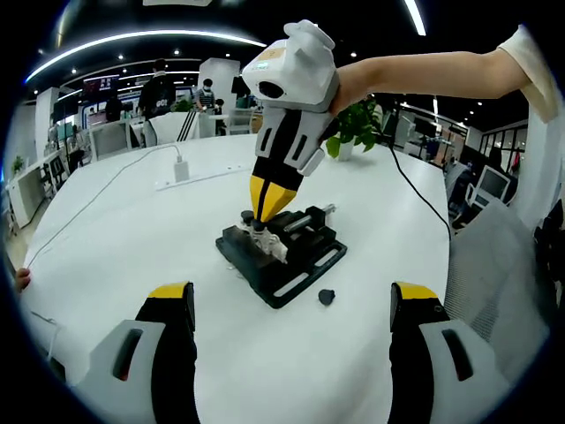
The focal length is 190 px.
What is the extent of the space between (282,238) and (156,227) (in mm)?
228

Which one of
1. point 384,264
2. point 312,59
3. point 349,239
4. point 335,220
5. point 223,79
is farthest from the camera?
point 223,79

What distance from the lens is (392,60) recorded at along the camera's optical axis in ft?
0.476

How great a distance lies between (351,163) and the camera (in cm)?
80.3

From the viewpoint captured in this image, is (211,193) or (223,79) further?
(223,79)

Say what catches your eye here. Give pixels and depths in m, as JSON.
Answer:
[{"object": "vise", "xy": [296, 256], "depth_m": 0.220}]

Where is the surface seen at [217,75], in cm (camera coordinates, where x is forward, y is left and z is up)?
(399.1, 197.0, 361.7)

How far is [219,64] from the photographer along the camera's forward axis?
3.839 m

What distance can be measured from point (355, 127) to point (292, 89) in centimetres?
64.6

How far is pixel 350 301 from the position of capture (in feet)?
0.645

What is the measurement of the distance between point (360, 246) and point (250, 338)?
226 mm

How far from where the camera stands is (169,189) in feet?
1.323

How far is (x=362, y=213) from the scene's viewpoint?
40.4 cm

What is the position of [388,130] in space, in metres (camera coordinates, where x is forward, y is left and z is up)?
(1.912, -1.223, 0.922)

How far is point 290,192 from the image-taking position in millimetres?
186

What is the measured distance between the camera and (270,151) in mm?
194

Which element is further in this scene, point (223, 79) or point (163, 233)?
point (223, 79)

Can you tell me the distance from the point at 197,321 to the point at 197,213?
8.74 inches
